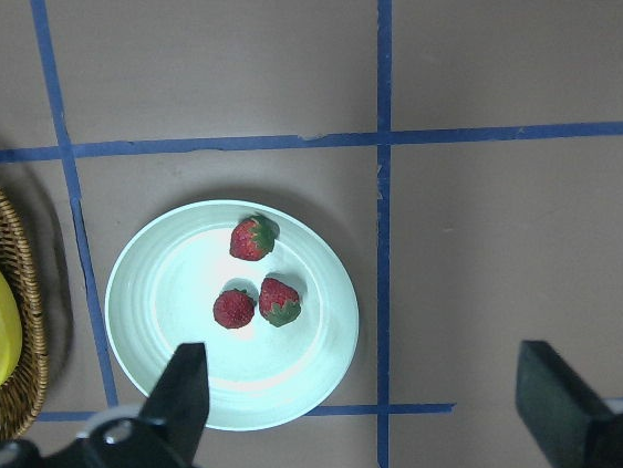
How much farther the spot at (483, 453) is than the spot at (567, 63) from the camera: 10.9 centimetres.
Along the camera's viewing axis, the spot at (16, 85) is 37.8 centimetres out.
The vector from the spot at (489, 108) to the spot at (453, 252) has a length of 11.3 centimetres.
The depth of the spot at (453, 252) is 40.6 centimetres.
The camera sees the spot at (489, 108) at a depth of 37.0 centimetres.
